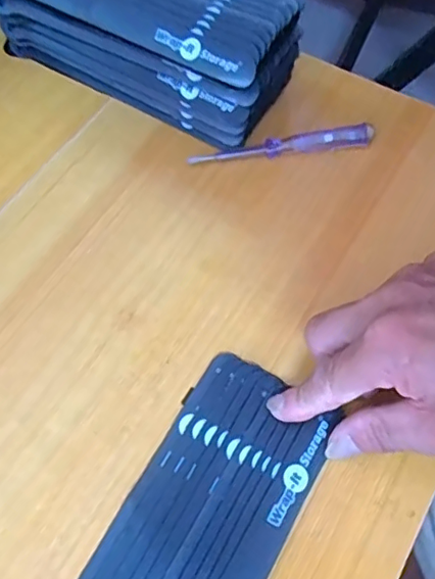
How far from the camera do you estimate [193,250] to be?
14.07 inches

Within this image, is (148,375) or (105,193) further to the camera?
(105,193)

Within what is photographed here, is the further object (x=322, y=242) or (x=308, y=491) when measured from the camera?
(x=322, y=242)

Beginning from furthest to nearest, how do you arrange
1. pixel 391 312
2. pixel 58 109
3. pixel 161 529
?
pixel 58 109 → pixel 161 529 → pixel 391 312

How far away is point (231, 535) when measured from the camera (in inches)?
11.14

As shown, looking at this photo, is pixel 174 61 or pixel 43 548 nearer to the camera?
pixel 43 548

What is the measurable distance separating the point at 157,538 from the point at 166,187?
0.676 feet

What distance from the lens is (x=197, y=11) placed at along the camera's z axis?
0.344m

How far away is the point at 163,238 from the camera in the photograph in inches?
14.24

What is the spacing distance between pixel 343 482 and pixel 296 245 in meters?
0.137

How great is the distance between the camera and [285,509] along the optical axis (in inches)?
11.24

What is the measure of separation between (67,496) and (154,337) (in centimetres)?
9.2

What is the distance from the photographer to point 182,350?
329 millimetres

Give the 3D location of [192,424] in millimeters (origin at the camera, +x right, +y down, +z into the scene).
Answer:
(-13, 70, 308)

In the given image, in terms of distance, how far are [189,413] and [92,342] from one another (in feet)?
0.228

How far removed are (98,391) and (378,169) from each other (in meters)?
0.226

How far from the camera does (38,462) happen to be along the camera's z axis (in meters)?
0.304

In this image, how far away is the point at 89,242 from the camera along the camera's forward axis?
1.186ft

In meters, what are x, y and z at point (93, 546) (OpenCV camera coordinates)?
(-0.059, 0.122, 0.286)

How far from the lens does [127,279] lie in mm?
350

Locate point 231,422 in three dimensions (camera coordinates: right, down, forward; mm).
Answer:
(7, 68, 305)

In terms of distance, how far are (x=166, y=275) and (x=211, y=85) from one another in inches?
4.60

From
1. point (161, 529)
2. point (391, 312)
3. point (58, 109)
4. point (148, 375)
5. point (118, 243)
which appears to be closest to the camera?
point (391, 312)
